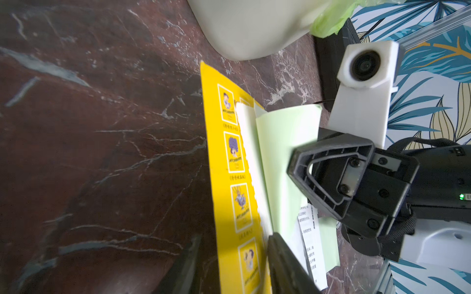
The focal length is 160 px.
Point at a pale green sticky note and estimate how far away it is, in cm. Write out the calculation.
Pixel: (287, 127)
Edge pixels: (271, 220), (290, 107)
Size in pixels = √((290 − 271)² + (220 − 107)²) = 115 px
Actual size ≈ 6.8 cm
Depth = focal length × actual size / size in pixels = 160 × 6.8 / 115 = 9.5 cm
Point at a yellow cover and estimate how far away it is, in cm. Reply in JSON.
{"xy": [239, 233], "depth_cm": 8.1}
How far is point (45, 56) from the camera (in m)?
0.104
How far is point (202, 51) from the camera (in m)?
0.190
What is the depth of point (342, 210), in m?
0.134
